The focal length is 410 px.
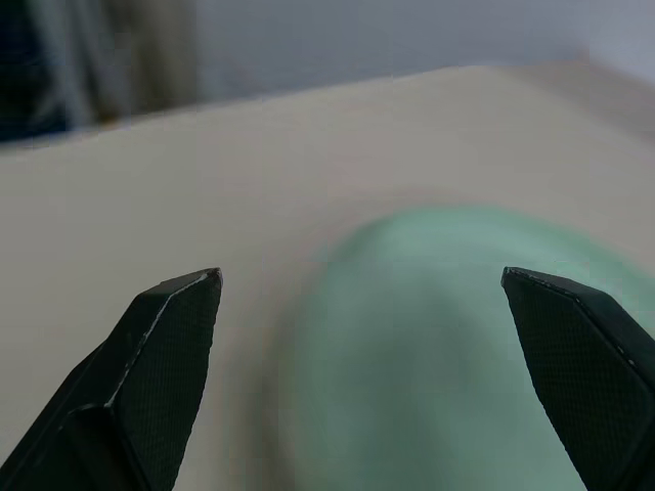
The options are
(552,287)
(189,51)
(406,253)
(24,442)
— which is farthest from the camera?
(189,51)

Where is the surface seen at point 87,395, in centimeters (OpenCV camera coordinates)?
(-3.4, 2.1, 5.7)

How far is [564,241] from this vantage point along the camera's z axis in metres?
0.227

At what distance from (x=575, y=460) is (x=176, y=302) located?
0.257ft

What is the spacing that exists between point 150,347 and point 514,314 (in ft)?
0.265

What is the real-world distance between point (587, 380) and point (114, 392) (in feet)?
0.250

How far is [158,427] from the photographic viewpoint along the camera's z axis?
0.067m

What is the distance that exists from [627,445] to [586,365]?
13 mm

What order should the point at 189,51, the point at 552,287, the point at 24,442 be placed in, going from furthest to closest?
the point at 189,51 > the point at 552,287 > the point at 24,442

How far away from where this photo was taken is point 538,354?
0.276 feet

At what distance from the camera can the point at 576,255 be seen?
0.222 metres

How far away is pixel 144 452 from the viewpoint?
0.062 m

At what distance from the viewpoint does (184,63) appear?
0.840m

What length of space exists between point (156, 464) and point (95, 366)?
0.76 inches

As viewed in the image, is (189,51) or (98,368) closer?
(98,368)

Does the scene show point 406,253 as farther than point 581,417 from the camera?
Yes

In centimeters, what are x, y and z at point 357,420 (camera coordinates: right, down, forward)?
(1.0, 5.9, 13.6)

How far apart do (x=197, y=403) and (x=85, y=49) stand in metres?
1.064

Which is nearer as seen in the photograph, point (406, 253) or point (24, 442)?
point (24, 442)

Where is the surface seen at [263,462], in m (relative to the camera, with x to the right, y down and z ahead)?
(-0.019, 0.063, 0.118)

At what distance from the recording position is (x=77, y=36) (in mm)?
869

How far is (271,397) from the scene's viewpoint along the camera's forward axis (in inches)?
5.21

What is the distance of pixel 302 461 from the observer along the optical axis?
123 mm
